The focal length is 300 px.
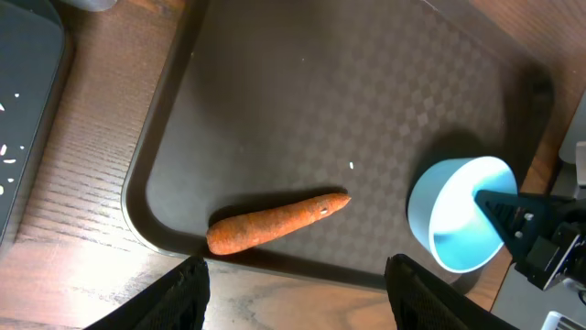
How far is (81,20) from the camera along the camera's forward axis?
19.4 centimetres

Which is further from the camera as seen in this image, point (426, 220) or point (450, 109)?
point (450, 109)

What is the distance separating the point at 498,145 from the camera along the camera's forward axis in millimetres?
353

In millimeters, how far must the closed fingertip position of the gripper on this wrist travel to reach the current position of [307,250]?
198

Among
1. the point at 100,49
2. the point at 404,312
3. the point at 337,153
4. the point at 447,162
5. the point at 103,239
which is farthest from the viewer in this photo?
the point at 447,162

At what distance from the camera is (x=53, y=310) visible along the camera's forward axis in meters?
0.222

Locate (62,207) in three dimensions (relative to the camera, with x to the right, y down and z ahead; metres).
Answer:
(-0.167, 0.030, 0.211)

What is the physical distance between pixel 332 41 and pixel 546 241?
247 millimetres

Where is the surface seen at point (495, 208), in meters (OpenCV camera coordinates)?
(0.205, 0.044, 0.302)

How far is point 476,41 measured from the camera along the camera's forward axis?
1.019 feet

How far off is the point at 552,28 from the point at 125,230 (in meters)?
0.502

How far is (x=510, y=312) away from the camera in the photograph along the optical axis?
1.294 ft

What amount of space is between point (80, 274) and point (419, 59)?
1.140ft

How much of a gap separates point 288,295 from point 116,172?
0.191 metres

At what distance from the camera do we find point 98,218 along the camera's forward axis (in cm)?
22.1

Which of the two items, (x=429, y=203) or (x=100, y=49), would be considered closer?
(x=100, y=49)

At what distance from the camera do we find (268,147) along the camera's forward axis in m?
0.253

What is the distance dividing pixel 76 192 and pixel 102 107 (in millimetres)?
64

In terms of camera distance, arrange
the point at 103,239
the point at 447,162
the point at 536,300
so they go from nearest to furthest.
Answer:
the point at 103,239 → the point at 447,162 → the point at 536,300

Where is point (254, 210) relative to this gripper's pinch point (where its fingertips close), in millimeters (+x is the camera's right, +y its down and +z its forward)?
(-35, 5, 164)

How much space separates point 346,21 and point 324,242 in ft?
0.668

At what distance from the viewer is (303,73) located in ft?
0.825

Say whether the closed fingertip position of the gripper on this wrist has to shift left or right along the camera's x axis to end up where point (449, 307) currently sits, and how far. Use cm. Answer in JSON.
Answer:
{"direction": "right", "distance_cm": 3.3}

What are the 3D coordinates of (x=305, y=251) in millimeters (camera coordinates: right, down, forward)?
(10, 83, 286)

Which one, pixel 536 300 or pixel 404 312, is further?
pixel 536 300

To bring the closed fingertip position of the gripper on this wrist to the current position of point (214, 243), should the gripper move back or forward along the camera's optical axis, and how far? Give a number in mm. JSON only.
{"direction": "forward", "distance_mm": 133}

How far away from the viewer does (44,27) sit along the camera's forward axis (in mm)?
185
